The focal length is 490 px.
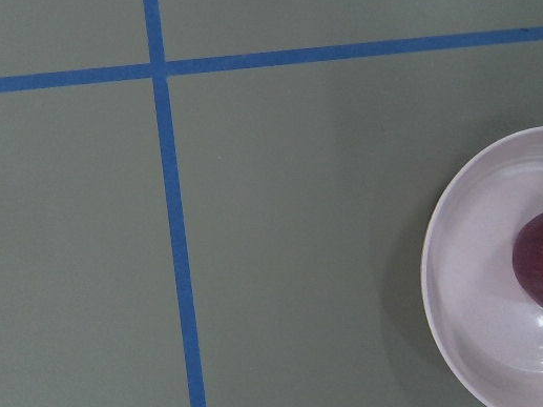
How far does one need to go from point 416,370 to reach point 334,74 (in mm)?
211

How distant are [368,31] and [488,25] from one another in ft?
0.293

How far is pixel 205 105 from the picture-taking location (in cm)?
32.8

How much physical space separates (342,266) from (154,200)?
5.30 inches

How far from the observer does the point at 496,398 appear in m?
0.325

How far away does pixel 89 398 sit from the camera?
0.314 m

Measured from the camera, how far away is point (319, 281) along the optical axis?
1.096ft

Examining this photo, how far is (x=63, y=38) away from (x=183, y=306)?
195 mm

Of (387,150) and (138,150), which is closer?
(138,150)

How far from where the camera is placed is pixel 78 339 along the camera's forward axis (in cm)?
31.4

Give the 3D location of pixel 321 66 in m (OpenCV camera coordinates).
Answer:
(0.035, -0.095, 0.338)

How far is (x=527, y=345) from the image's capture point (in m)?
0.344

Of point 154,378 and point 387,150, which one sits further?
point 387,150

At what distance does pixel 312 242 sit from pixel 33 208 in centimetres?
18.6

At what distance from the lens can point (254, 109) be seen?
13.06 inches

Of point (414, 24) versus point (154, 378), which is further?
point (414, 24)

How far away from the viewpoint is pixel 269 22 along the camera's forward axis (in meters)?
0.334

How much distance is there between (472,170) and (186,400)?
9.47 inches

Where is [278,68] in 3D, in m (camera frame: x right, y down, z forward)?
(0.005, -0.093, 0.335)

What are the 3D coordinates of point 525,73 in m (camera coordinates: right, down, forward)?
(0.183, -0.094, 0.356)

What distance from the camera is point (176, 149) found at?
325mm
